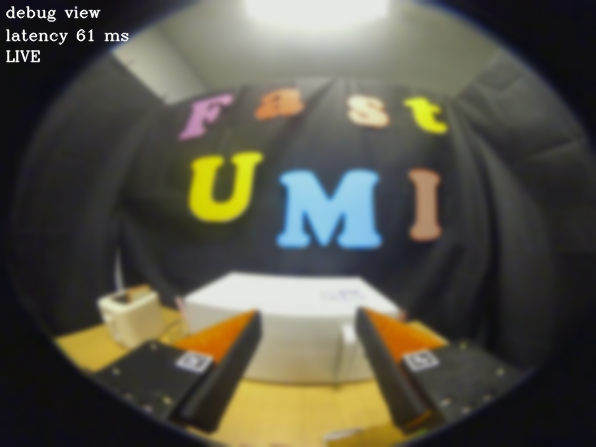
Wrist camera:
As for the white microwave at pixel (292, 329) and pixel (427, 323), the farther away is pixel (427, 323).
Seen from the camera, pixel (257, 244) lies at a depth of 0.68 meters.
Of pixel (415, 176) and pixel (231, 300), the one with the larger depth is pixel (415, 176).
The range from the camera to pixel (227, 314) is 0.32 meters.
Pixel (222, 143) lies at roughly 0.78 meters from the camera.
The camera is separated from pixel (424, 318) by 0.61 meters.
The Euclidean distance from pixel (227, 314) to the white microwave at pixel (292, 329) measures 0.12 meters.
